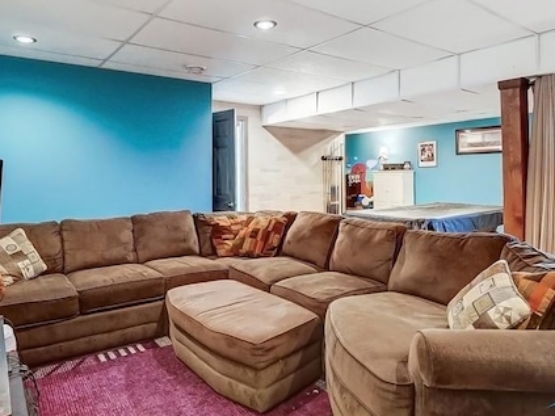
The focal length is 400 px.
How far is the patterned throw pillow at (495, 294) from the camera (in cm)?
171.2
